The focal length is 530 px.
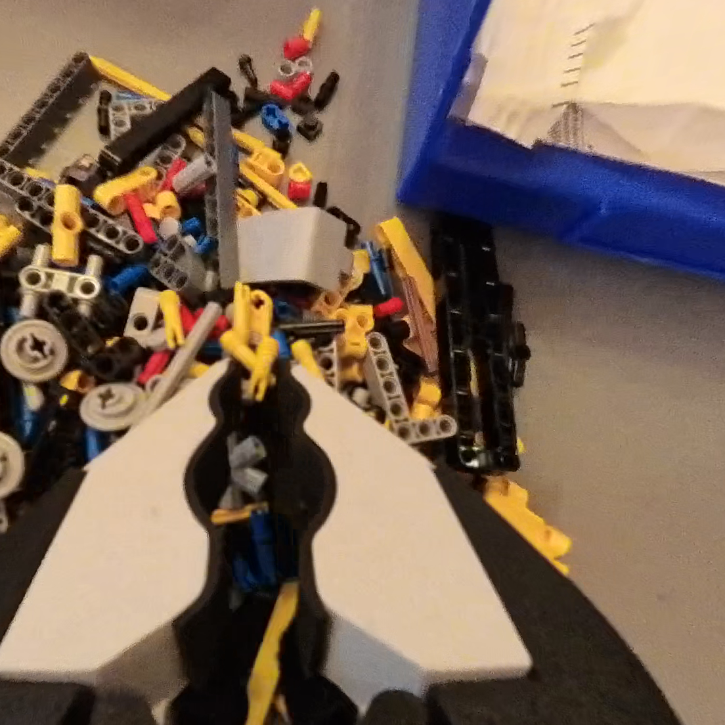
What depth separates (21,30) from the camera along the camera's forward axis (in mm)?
202

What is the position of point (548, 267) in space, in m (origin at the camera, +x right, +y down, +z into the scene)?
(0.071, -0.037, 0.243)

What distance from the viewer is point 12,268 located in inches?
6.40

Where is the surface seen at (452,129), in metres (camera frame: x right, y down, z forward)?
(0.023, -0.070, 0.179)

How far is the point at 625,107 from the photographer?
189 mm

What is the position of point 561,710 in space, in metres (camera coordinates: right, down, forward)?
(0.021, 0.039, 0.061)

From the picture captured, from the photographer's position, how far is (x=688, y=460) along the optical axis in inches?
9.29

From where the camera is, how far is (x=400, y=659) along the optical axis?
6.3 cm

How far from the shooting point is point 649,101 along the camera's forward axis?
189 mm

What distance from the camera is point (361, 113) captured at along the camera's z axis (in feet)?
0.783

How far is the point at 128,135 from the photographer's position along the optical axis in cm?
18.0

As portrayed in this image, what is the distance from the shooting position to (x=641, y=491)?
0.740ft
